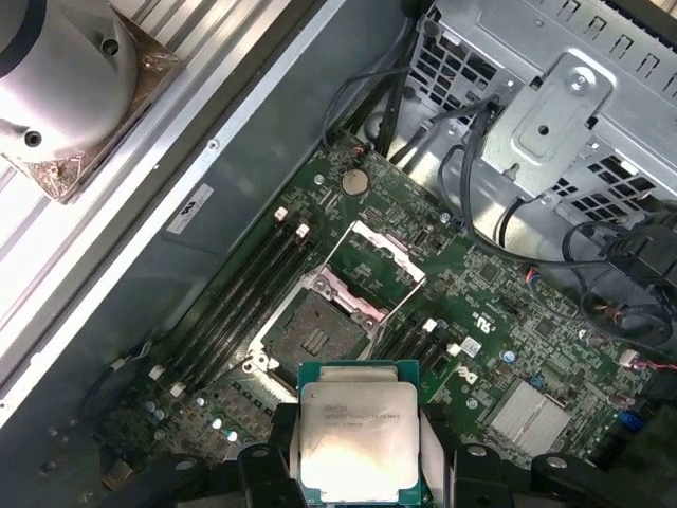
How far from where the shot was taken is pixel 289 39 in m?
0.179

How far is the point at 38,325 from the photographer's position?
171mm

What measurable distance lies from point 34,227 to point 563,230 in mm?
437

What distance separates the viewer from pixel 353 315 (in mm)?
314

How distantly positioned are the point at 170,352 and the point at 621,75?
0.350 meters

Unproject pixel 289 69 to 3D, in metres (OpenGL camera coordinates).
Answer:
(-0.020, 0.081, -0.179)

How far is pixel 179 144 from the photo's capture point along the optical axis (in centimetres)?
17.5

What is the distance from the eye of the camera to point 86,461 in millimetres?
256

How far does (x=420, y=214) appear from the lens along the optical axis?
1.057ft

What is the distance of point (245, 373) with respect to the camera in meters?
0.315

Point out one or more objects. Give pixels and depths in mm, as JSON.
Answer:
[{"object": "cpu", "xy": [360, 439], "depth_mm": 151}]

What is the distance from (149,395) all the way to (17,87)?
0.231m

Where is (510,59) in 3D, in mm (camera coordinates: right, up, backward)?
(104, 118, -248)

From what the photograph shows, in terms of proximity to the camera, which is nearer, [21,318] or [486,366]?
[486,366]

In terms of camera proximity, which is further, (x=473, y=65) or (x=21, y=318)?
(x=21, y=318)

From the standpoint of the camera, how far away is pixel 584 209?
0.320 metres

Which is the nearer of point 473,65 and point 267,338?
point 473,65

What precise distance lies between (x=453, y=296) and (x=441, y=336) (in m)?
0.035
